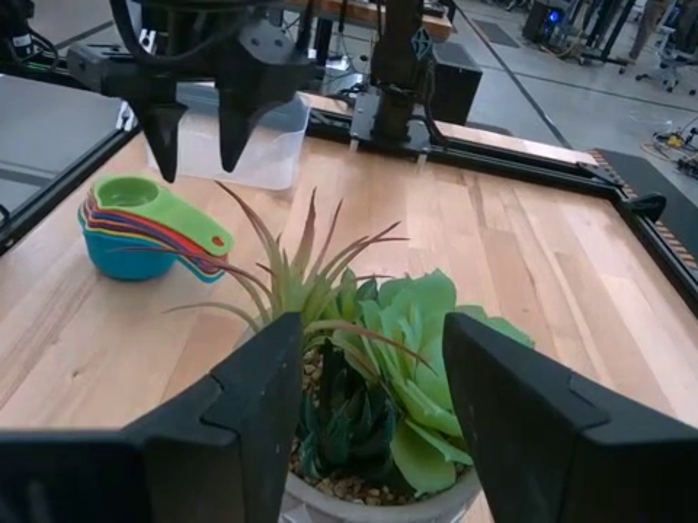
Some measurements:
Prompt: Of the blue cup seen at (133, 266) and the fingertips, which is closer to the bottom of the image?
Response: The fingertips

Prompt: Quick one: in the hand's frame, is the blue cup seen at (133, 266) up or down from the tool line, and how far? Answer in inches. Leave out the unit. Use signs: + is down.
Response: 3.5

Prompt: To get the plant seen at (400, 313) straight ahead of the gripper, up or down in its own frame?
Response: down

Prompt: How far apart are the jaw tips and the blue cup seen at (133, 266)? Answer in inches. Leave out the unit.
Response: 13.5

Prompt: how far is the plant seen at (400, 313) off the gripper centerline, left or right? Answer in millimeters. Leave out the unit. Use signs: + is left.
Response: -18

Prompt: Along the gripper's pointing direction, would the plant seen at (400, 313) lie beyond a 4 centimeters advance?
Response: Yes

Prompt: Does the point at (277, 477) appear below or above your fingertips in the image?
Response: Below

